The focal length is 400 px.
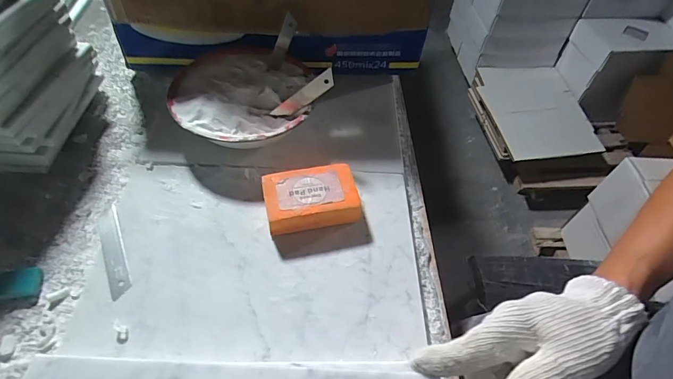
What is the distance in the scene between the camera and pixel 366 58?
0.55 metres

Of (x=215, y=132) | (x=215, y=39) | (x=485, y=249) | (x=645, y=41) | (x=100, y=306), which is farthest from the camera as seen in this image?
(x=645, y=41)

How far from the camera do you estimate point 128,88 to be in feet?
1.82

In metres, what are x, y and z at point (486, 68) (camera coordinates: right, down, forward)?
(0.613, -0.495, 1.620)

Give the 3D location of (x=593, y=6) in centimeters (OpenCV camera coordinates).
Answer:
(94.0, -66.9, 144.7)

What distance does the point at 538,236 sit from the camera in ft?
4.13

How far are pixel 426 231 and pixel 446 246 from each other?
36.04 inches

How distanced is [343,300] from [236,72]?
292mm

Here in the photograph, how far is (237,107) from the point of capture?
44.8 cm

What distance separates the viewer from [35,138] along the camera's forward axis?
1.373 feet

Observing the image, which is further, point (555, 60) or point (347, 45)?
point (555, 60)

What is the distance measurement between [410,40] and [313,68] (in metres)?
0.14

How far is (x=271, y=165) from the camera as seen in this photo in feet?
1.50

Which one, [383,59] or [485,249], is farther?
[485,249]

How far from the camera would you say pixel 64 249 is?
15.33 inches

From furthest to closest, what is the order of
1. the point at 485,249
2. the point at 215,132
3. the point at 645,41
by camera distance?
the point at 645,41
the point at 485,249
the point at 215,132

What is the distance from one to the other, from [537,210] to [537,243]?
0.24m

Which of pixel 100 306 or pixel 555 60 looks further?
pixel 555 60

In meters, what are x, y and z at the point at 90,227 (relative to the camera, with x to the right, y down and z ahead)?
(-0.252, 0.039, 0.406)

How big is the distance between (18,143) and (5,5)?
0.429 ft

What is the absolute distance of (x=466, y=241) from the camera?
132.3 centimetres

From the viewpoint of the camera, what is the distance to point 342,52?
0.54 m

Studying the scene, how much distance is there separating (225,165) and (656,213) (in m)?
0.42
